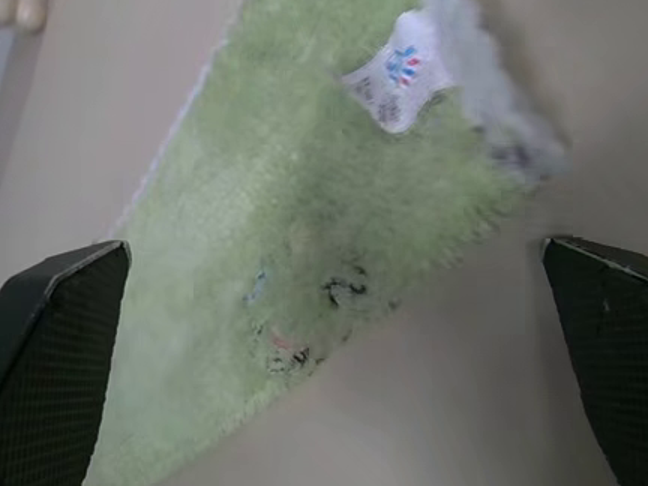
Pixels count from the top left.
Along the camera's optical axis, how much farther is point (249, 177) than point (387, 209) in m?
around 0.048m
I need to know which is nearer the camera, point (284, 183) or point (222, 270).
point (284, 183)
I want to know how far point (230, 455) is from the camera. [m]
around 0.187m
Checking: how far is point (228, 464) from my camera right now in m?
around 0.188m
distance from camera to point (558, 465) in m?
around 0.099m
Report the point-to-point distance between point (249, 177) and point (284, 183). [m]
around 0.019m
